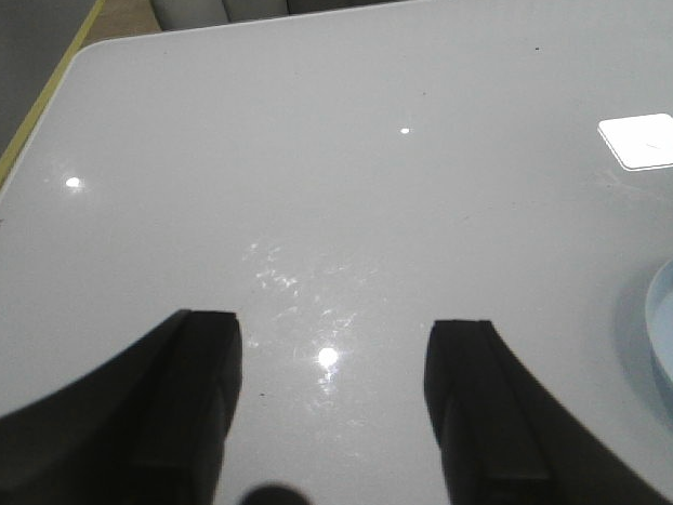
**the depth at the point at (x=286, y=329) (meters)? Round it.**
0.42 meters.

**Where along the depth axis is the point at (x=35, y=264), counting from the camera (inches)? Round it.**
19 inches.

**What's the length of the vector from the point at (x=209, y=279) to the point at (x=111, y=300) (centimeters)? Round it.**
8 centimeters.

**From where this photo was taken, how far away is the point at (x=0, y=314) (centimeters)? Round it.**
46 centimeters.

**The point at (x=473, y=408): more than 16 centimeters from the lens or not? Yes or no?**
No.

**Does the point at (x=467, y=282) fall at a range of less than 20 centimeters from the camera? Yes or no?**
No.

